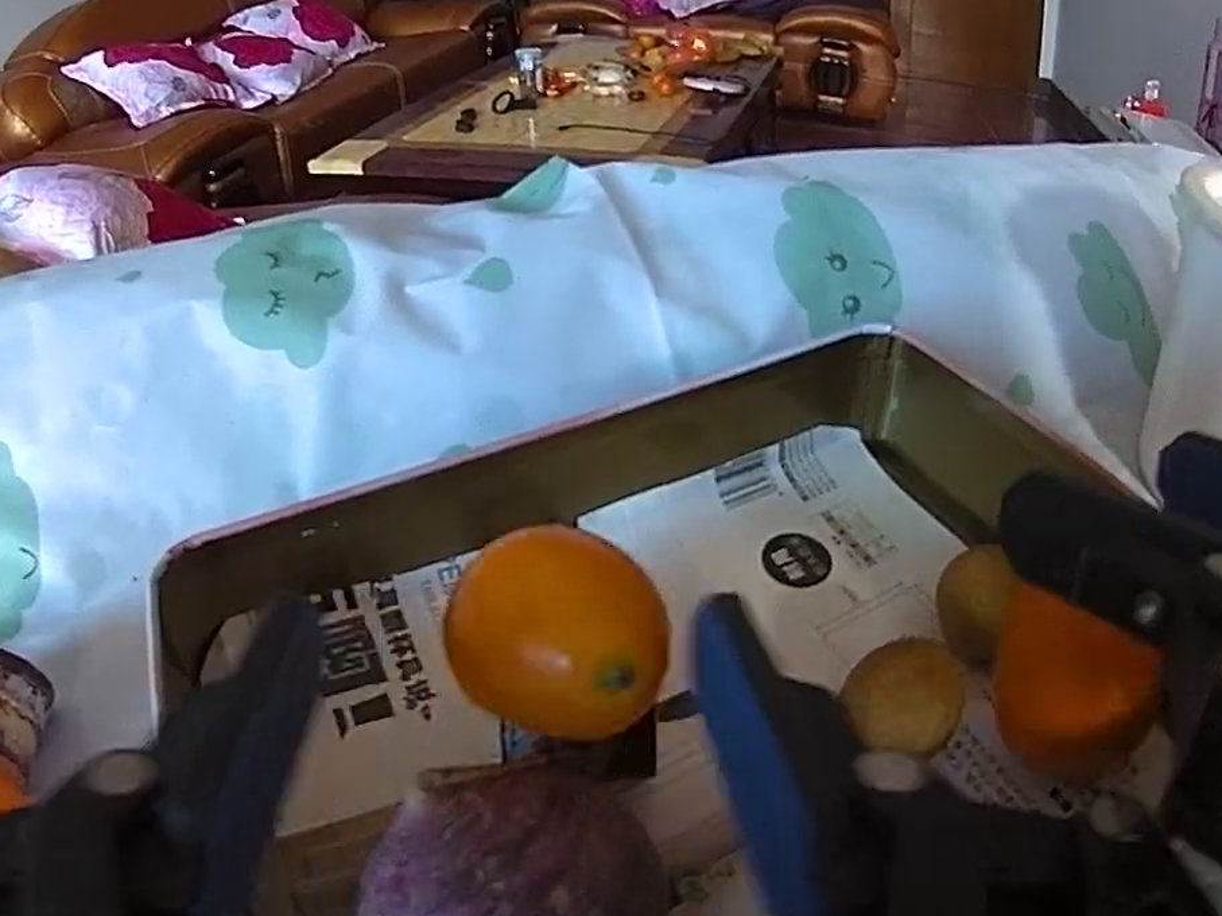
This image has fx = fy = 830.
1. Suppose you tipped the photo onto its side so its top edge faced right. Which of the small orange located at (x=553, y=623) or the purple fruit located at (x=515, y=896) would sit nearer the left edge?
the purple fruit
2. Moving your eyes downward from the top of the picture, which do you hit first: the small orange located at (x=553, y=623) or the purple fruit located at (x=515, y=896)?
the small orange
